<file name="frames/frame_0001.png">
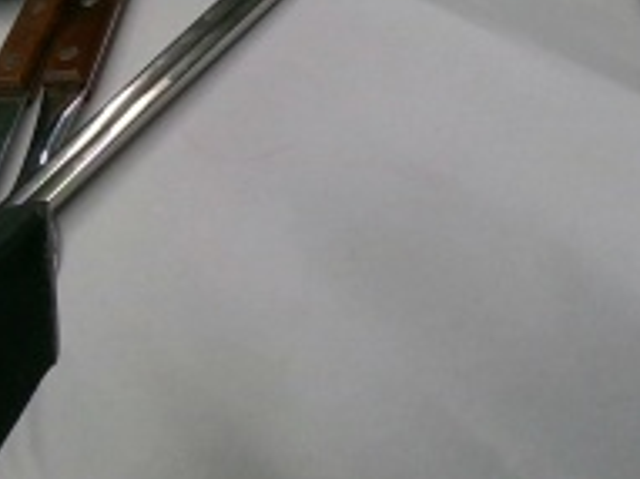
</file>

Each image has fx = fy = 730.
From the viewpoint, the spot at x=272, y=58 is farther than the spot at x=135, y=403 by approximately 0.06 metres.
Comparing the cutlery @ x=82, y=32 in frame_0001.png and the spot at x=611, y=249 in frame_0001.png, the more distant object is the cutlery @ x=82, y=32 in frame_0001.png.
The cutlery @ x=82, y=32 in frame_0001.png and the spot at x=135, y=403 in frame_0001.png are 0.12 metres apart.
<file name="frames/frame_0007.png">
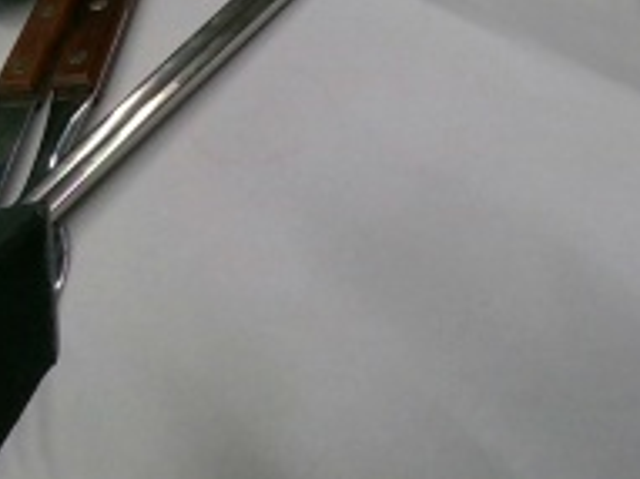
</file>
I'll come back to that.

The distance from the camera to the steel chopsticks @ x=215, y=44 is 0.21 metres.
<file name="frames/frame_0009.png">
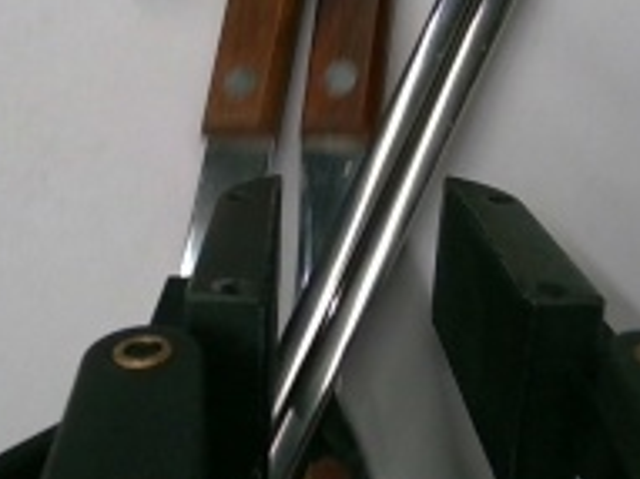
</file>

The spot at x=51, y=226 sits 0.14 metres from the camera.
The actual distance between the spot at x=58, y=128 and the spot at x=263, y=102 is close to 0.05 metres.
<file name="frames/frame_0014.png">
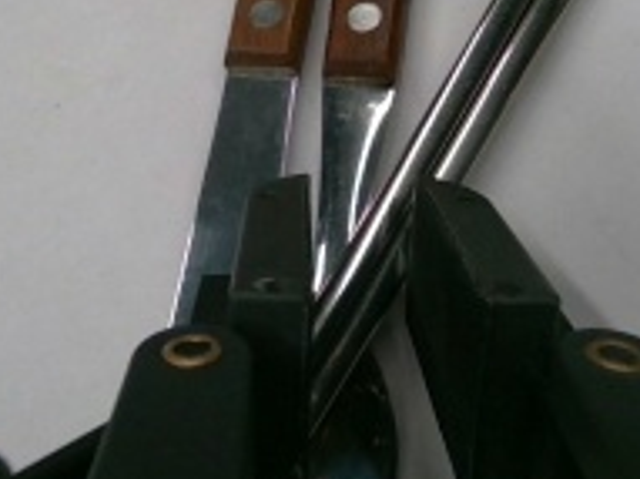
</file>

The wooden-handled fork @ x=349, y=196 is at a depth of 0.10 metres.
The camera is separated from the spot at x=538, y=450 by 0.07 metres.
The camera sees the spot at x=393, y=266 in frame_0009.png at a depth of 0.12 metres.
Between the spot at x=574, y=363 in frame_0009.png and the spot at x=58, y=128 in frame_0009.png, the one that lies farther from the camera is the spot at x=58, y=128 in frame_0009.png.
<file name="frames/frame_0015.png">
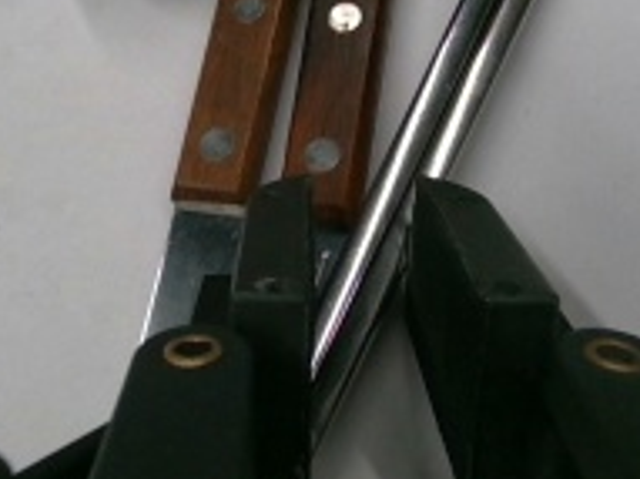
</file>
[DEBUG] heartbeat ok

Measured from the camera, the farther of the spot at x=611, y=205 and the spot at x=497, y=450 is the spot at x=611, y=205.
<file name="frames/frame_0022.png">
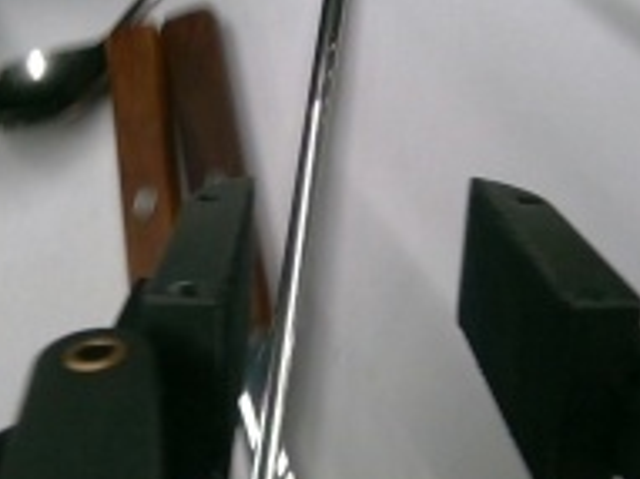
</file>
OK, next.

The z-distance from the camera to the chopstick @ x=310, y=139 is 0.19 metres.
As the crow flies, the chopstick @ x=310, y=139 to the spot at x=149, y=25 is 0.06 metres.
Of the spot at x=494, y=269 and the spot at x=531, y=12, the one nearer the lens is the spot at x=494, y=269.
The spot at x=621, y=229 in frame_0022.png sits 0.16 metres from the camera.
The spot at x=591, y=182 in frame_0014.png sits 0.12 metres from the camera.
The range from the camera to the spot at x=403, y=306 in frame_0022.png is 0.16 metres.
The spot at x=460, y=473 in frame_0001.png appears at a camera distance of 0.13 metres.
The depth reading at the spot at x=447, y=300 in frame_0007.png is 0.16 metres.
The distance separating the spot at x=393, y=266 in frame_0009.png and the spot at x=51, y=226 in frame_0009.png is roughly 0.07 metres.
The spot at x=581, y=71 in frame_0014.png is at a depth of 0.13 metres.
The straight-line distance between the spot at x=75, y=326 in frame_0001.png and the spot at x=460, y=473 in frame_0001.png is 0.09 metres.
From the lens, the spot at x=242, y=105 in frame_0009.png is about 0.13 metres away.
